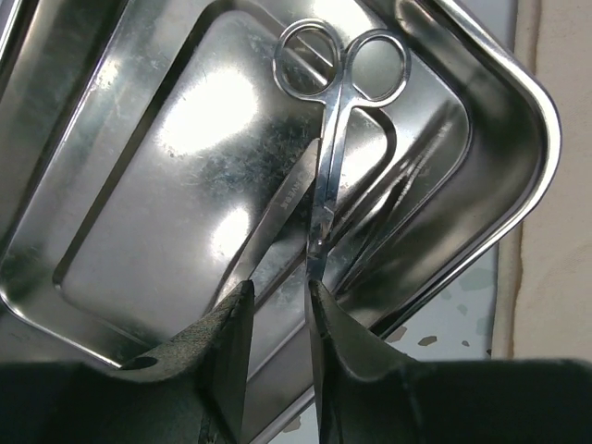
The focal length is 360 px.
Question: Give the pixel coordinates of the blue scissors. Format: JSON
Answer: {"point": null}

Question: What's the camera's distance to the surface at (311, 21)? In centimetres, please. Format: JSON
Answer: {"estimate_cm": 13.2}

Question: How far is the surface at (311, 189) from where the picture was taken? In centimetres, please. Format: JSON
Answer: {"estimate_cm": 16.0}

